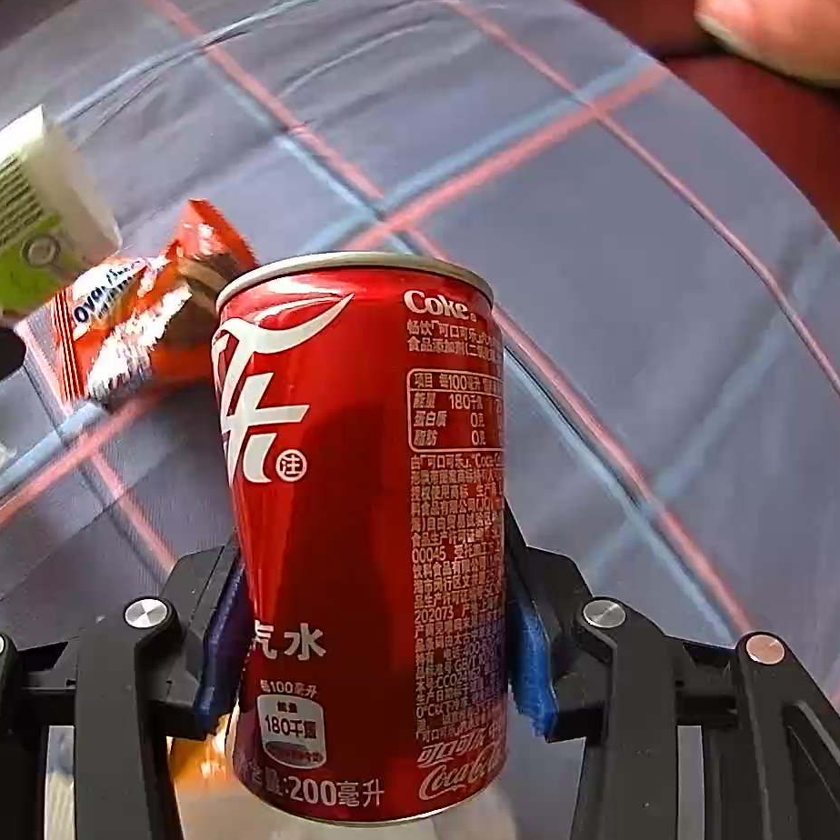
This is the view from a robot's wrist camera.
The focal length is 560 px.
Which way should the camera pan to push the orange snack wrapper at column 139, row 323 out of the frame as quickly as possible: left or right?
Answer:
Right.
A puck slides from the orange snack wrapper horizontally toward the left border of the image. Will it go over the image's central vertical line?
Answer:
No.
